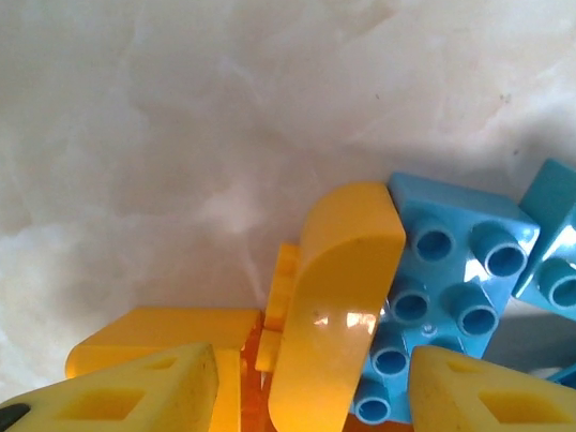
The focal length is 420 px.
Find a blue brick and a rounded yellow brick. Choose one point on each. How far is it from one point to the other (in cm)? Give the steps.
Blue brick: pixel (450, 271), depth ≈ 9.5 cm
Rounded yellow brick: pixel (332, 303), depth ≈ 8.6 cm
Difference in the image plane ≈ 2.8 cm
Depth difference = 9.5 − 8.6 = 0.9 cm
Total distance = √(difference in the image plane² + depth difference²) = √(2.8² + 0.9²) = 2.9 cm
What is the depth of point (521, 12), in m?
0.09
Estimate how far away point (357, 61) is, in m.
0.10
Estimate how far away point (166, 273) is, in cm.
12.2
